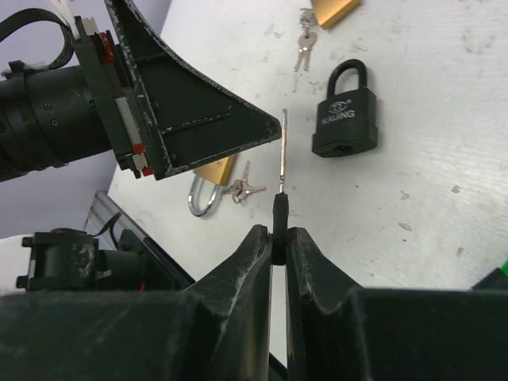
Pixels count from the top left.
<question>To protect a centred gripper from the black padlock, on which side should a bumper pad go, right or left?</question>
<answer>right</answer>
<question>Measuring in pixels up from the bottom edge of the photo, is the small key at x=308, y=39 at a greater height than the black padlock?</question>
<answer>yes</answer>
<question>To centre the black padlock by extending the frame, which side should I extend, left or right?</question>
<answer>right</answer>
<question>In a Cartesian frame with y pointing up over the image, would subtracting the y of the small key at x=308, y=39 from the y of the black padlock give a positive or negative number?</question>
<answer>negative</answer>
